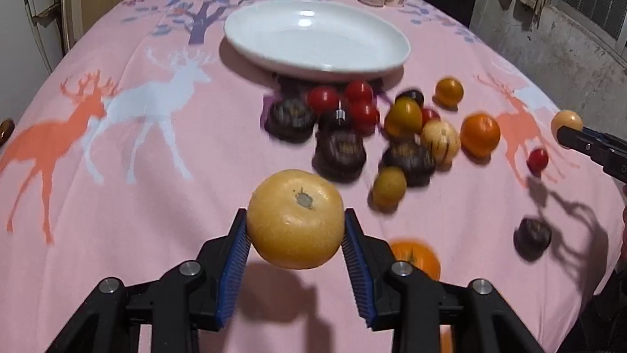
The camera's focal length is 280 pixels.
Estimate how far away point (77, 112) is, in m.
0.232
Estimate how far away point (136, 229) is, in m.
0.164
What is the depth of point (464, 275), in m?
0.157
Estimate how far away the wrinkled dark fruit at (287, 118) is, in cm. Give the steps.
Actual size ~ 4.1 cm
Opposite edges: (268, 112), (313, 126)
Apparent size = sqrt((313 - 268)**2 + (126 - 112)**2) = 47 px
Depth = focal length * actual size / apparent size = 280 * 4.1 / 47 = 24.4 cm
